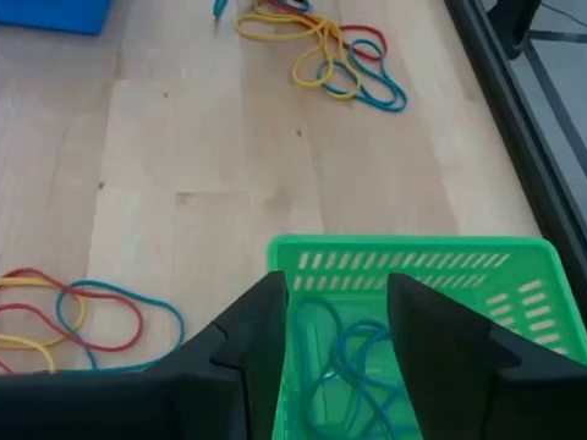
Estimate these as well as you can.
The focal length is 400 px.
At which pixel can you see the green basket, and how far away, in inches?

(407, 252), 8.0 in

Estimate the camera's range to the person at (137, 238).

Person not found.

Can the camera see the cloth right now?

No.

